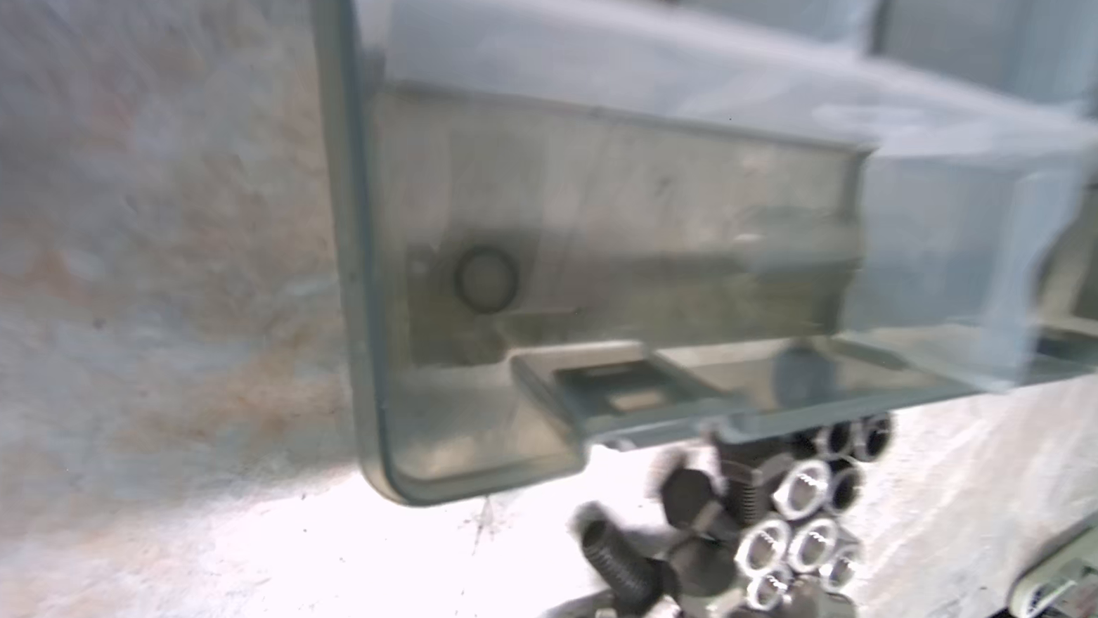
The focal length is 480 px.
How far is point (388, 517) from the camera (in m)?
0.12
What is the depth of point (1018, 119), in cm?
11.2
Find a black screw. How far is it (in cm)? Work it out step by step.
Pixel: (625, 569)
Edges: (585, 528), (654, 601)
Apparent span = sqrt((654 - 585)**2 + (601 - 528)**2) = 100 px
Actual span ~ 3.1 cm
Depth = focal length * actual span / apparent span = 480 * 3.1 / 100 = 14.9 cm
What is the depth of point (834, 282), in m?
0.16
